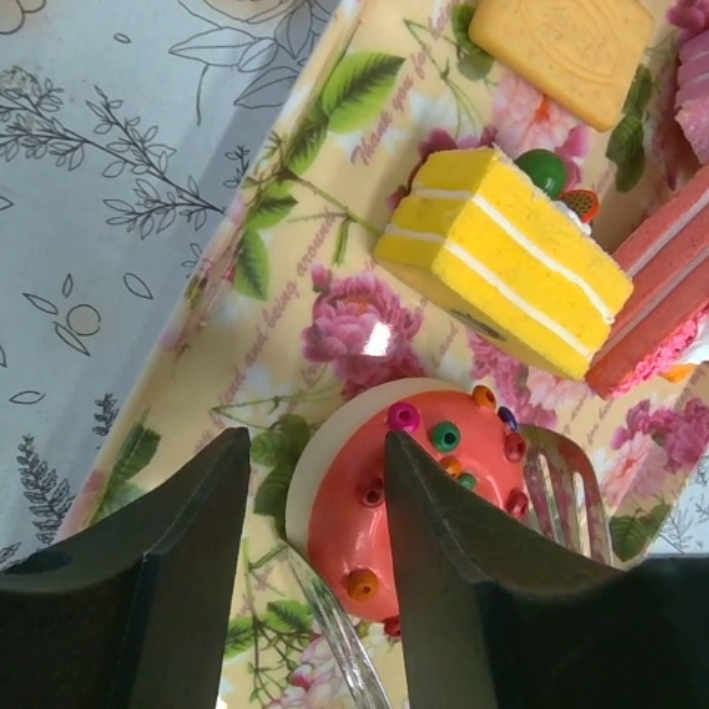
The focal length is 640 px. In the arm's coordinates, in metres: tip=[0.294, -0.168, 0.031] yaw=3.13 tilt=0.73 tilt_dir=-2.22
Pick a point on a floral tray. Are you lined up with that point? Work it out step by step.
Floral tray: pixel (288, 310)
Where the gripper would land if lowered straight down: (279, 411)
Gap right in the image ≈ 0.004 m
Gap up in the image ≈ 0.027 m
Image right, in the arm's axes = (cos(yaw), sin(yaw)) = (cos(3.13), sin(3.13)) = (-1.000, 0.012)
Image up, in the arm's axes = (-sin(yaw), cos(yaw)) = (-0.012, -1.000)
Move = gap right × image right + gap up × image up = 0.004 × (-1.000, 0.012) + 0.027 × (-0.012, -1.000) = (-0.004, -0.027) m
Target = tip + move = (0.294, -0.168) + (-0.004, -0.027) = (0.290, -0.195) m
Distance to move = √((-0.004)² + (-0.027)²) = 0.027 m
Lined up (within 0.02 m)? 0.027 ≥ 0.02, so no
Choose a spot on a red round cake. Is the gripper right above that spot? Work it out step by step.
Red round cake: pixel (341, 535)
Where the gripper would land if lowered straight down: (279, 411)
Gap right in the image ≈ 0.004 m
Gap up in the image ≈ -0.023 m
Image right, in the arm's axes = (cos(yaw), sin(yaw)) = (cos(3.13), sin(3.13)) = (-1.000, 0.012)
Image up, in the arm's axes = (-sin(yaw), cos(yaw)) = (-0.012, -1.000)
Move = gap right × image right + gap up × image up = 0.004 × (-1.000, 0.012) + (-0.023) × (-0.012, -1.000) = (-0.004, 0.023) m
Target = tip + move = (0.294, -0.168) + (-0.004, 0.023) = (0.290, -0.145) m
Distance to move = √((-0.004)² + 0.023²) = 0.023 m
Lined up (within 0.02 m)? 0.023 ≥ 0.02, so no
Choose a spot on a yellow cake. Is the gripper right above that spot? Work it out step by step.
Yellow cake: pixel (502, 259)
Where the gripper would land if lowered straight down: (279, 411)
Gap right in the image ≈ 0.046 m
Gap up in the image ≈ 0.041 m
Image right, in the arm's axes = (cos(yaw), sin(yaw)) = (cos(3.13), sin(3.13)) = (-1.000, 0.012)
Image up, in the arm's axes = (-sin(yaw), cos(yaw)) = (-0.012, -1.000)
Move = gap right × image right + gap up × image up = 0.046 × (-1.000, 0.012) + 0.041 × (-0.012, -1.000) = (-0.046, -0.040) m
Target = tip + move = (0.294, -0.168) + (-0.046, -0.040) = (0.248, -0.208) m
Distance to move = √((-0.046)² + (-0.040)²) = 0.061 m
Lined up (within 0.02 m)? 0.061 ≥ 0.02, so no
